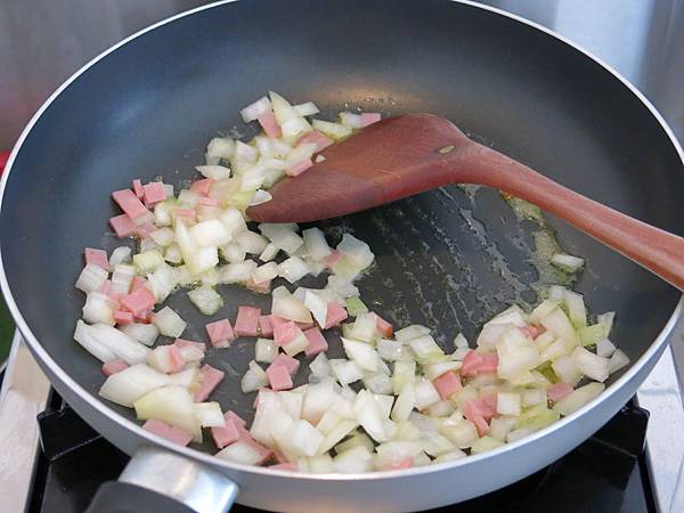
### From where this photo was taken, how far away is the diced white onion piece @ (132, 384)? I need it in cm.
approximately 53.6 centimetres

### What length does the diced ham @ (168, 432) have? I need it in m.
approximately 0.020 metres

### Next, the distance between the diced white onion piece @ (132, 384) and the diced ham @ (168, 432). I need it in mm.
approximately 29 millimetres

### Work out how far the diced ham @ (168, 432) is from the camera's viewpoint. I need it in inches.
approximately 20.4 inches

